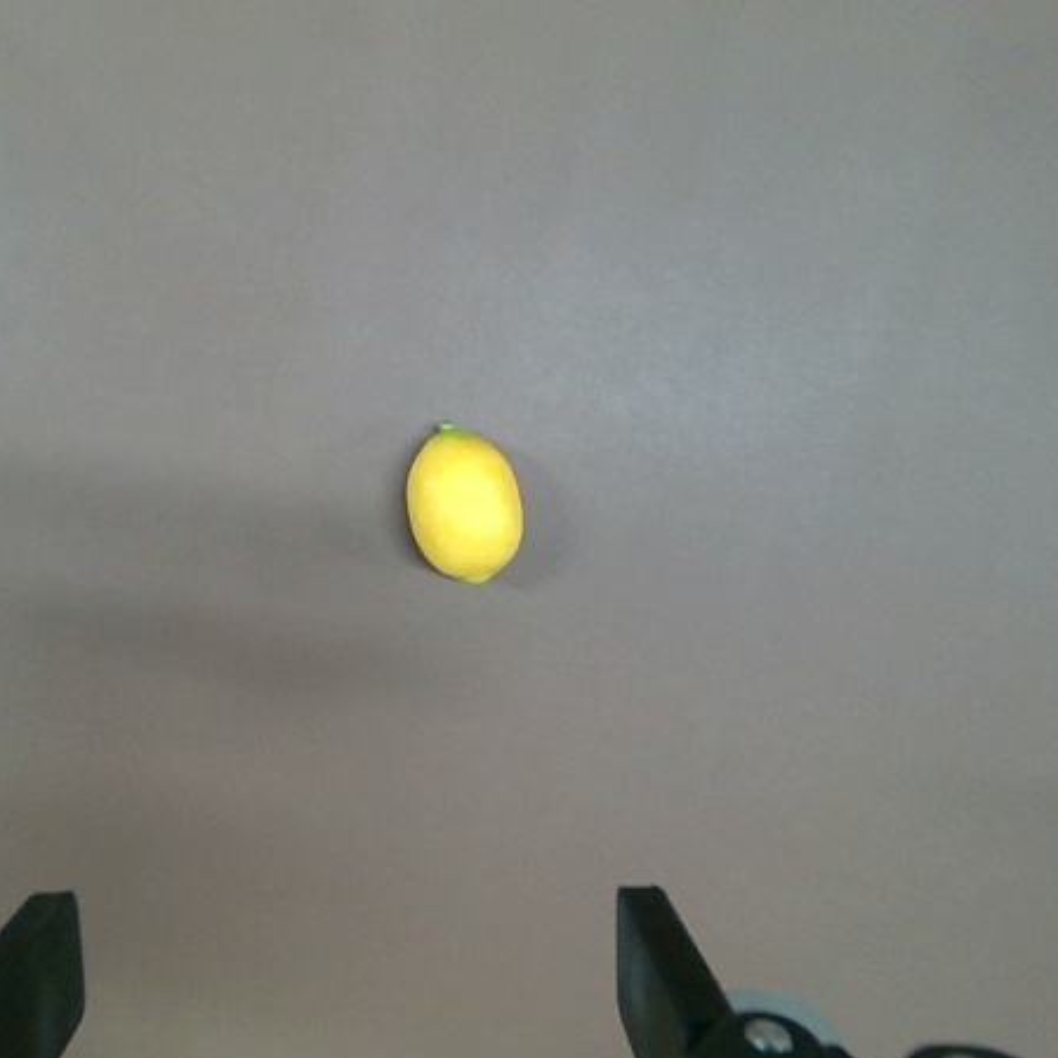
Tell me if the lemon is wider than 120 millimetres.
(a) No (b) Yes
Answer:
a
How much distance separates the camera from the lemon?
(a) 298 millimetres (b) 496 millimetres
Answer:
b
